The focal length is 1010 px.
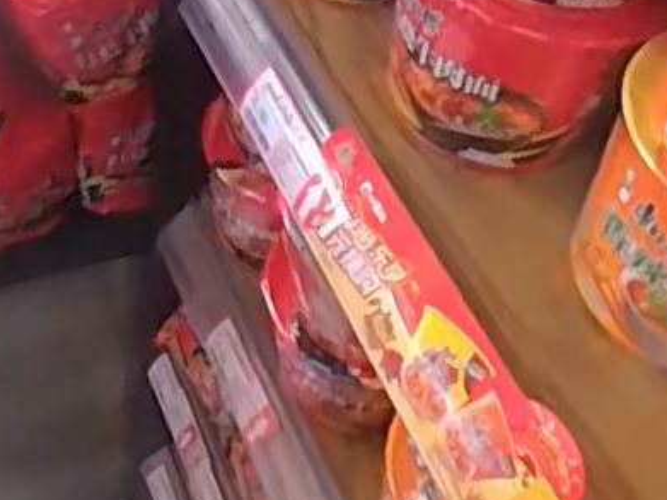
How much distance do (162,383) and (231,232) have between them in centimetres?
27.8

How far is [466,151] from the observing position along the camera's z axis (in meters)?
0.52

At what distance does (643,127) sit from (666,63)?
26 millimetres

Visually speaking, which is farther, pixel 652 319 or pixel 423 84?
pixel 423 84

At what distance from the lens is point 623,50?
450 millimetres

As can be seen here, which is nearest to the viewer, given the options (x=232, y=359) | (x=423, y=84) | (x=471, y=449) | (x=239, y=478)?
(x=471, y=449)

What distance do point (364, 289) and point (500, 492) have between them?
11.2cm

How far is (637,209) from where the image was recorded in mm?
422

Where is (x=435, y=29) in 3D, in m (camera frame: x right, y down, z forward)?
(0.046, -0.101, 0.470)

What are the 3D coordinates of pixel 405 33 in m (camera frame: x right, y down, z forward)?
(0.033, -0.103, 0.484)

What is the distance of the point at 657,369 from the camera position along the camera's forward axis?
47.4 cm

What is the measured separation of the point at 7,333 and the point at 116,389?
0.20m

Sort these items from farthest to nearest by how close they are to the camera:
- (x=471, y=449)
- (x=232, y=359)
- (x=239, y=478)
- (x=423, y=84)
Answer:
(x=239, y=478)
(x=232, y=359)
(x=423, y=84)
(x=471, y=449)

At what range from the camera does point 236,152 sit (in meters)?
0.69

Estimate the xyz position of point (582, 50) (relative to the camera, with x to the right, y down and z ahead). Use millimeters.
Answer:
(106, -86, 449)

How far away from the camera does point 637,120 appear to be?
41.6cm

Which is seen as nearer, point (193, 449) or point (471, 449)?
point (471, 449)

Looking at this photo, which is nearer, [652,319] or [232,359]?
[652,319]

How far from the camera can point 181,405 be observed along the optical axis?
957 millimetres

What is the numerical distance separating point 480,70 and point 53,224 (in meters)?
0.46

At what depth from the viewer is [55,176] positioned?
771mm

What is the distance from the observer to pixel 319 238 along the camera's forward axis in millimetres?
521

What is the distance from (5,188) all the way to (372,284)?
0.35 metres
